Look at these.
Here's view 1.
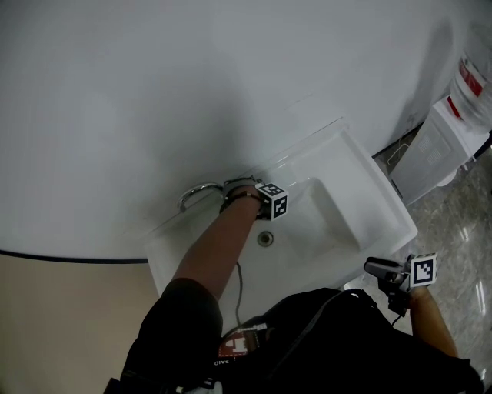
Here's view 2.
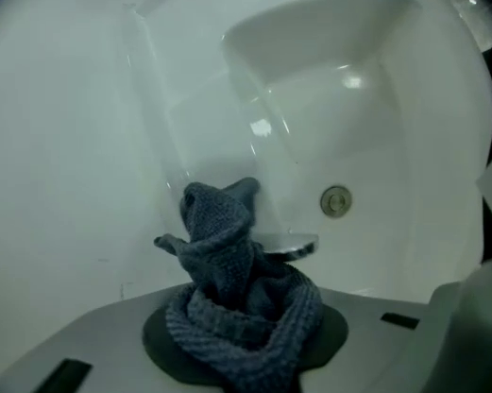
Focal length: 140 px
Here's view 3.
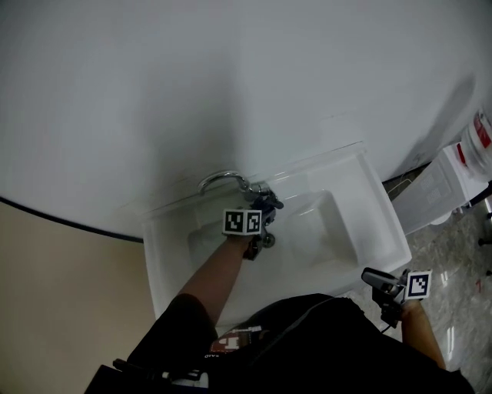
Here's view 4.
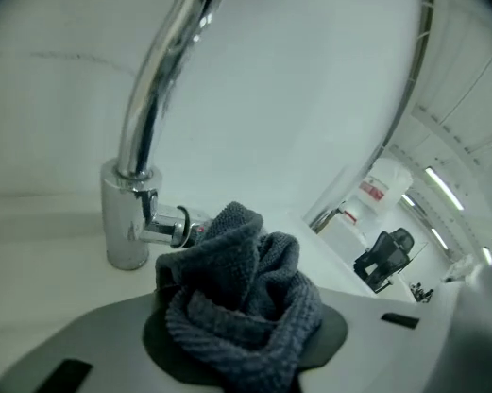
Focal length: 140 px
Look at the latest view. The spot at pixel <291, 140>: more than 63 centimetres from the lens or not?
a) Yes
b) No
b
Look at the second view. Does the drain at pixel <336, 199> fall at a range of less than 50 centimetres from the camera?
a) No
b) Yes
b
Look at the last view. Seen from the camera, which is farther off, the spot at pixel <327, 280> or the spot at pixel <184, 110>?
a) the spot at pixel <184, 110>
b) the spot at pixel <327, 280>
b
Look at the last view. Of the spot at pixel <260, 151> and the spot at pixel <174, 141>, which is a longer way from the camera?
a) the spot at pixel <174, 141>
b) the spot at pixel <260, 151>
b
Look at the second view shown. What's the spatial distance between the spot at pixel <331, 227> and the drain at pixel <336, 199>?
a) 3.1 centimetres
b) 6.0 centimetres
b
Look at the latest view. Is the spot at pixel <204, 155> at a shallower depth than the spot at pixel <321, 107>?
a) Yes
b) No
a
